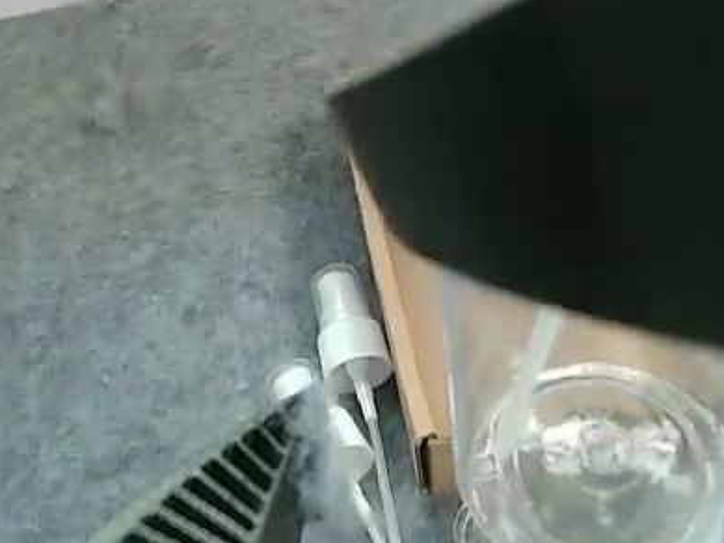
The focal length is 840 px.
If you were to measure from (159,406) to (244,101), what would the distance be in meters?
0.141

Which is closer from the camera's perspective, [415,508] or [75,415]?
[415,508]

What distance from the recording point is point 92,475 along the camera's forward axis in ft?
0.864

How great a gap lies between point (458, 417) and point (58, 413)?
0.131 metres

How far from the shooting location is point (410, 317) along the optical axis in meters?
0.280

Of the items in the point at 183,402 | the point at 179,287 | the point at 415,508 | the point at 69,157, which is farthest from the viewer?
the point at 69,157

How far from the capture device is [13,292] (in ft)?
1.004

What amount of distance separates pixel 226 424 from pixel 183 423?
14 millimetres

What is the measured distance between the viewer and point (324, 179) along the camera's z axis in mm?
326

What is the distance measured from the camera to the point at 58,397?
0.280m

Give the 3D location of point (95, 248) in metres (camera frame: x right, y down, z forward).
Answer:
(-0.100, -0.009, 0.315)

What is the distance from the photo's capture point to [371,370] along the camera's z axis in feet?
0.904

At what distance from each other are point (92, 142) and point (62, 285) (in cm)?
7.1

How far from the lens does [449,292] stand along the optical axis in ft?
0.933

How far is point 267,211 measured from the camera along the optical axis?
1.046 feet

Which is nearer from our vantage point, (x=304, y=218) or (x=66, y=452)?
(x=66, y=452)

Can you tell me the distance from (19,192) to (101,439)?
119mm

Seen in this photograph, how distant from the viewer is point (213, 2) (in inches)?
15.43

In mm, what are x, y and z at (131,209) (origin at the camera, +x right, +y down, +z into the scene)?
(-89, -24, 325)

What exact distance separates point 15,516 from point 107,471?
3.0 cm

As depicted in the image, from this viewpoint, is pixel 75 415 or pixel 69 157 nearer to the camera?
pixel 75 415

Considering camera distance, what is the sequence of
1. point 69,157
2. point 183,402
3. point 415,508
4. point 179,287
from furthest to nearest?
1. point 69,157
2. point 179,287
3. point 183,402
4. point 415,508

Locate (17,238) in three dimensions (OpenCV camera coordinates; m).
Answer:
(-0.132, -0.012, 0.321)
